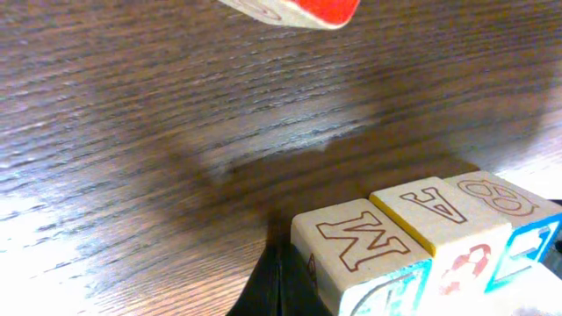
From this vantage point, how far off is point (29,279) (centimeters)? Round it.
About 7 cm.

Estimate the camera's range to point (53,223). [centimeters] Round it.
7 cm.

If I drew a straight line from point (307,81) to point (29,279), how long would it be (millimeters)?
Straight line: 86 mm.

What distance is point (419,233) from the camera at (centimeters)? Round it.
Looks like 8 cm.

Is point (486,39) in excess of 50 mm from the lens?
Yes

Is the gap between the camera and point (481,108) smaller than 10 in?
Yes

